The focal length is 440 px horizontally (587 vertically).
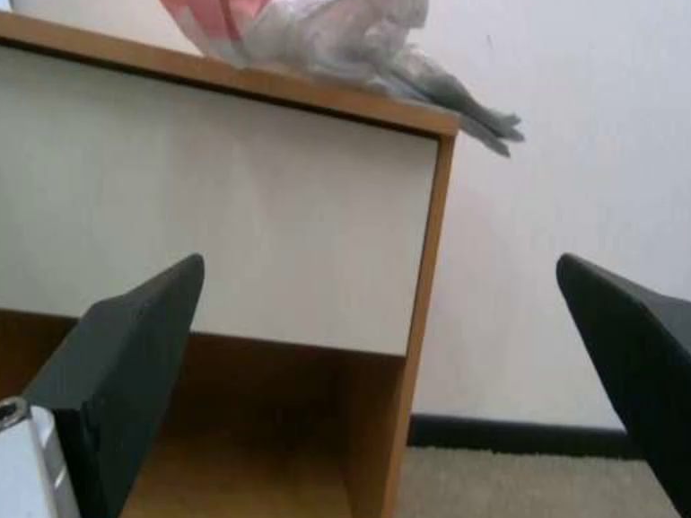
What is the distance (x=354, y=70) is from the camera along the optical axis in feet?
1.097

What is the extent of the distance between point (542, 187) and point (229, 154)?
573 millimetres

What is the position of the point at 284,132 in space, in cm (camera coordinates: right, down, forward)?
(-4.6, -7.2, 33.0)

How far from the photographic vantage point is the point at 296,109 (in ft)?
1.067

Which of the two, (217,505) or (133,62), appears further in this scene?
(217,505)

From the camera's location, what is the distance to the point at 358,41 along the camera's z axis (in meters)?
0.313

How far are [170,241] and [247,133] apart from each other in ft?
0.286

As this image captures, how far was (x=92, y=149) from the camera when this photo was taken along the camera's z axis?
1.020 ft

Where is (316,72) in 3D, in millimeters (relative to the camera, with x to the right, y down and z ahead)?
(-21, -102, 317)

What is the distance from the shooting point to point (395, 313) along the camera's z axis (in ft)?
1.252

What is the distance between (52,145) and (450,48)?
0.540m

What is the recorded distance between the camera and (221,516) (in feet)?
1.646

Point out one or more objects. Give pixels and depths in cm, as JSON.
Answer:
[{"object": "table", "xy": [177, 195], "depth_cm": 32.8}, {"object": "garbage bag", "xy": [330, 11], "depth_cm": 26.9}]

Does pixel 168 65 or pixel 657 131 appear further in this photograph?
pixel 657 131

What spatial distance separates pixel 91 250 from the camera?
1.076 feet

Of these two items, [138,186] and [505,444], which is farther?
[505,444]

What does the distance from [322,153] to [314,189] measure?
2.2 centimetres

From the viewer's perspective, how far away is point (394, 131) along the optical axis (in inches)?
13.51
